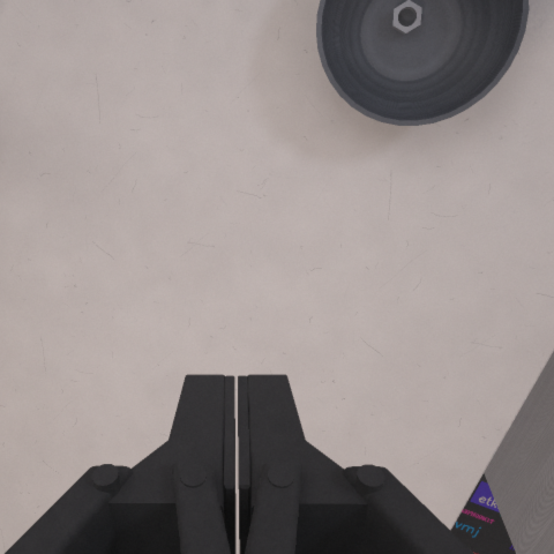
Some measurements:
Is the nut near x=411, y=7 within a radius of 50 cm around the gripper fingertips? Yes
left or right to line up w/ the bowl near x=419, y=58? right
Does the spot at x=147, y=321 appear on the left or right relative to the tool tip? left
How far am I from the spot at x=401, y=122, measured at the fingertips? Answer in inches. 10.1
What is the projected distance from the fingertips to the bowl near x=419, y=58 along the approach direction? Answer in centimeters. 28.0
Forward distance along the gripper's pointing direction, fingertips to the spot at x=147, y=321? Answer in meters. 0.266
